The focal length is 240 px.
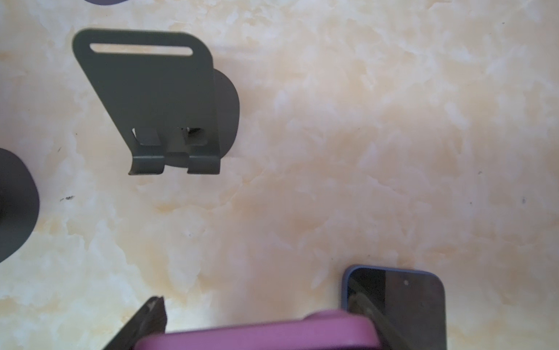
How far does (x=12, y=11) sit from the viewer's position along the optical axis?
0.181 m

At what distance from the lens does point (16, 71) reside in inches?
6.83

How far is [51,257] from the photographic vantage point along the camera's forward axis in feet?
0.512

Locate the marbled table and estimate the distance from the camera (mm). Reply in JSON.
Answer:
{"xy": [398, 103], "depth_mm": 221}

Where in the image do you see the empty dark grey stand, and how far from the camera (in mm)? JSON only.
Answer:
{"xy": [156, 103], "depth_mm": 116}

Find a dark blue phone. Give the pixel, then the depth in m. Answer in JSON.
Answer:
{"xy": [401, 311], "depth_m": 0.178}

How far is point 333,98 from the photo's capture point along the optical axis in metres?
0.212

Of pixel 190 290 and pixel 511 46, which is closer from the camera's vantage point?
pixel 190 290

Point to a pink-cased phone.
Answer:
(254, 344)

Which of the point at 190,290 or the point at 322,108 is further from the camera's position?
the point at 322,108

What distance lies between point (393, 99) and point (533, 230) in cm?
14.5

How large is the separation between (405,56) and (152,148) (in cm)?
22.6

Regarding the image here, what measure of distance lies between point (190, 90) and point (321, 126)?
0.399ft

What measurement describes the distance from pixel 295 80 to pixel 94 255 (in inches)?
7.86

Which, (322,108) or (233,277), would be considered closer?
(233,277)

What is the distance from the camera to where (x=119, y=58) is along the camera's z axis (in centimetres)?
9.1

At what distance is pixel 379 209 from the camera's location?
0.659 feet

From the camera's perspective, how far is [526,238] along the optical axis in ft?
0.708

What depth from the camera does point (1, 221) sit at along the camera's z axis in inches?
6.03

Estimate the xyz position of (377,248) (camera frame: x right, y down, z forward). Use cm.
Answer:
(7.2, 5.2, 19.5)

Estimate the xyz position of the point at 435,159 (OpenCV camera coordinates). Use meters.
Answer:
(0.126, -0.012, 0.216)
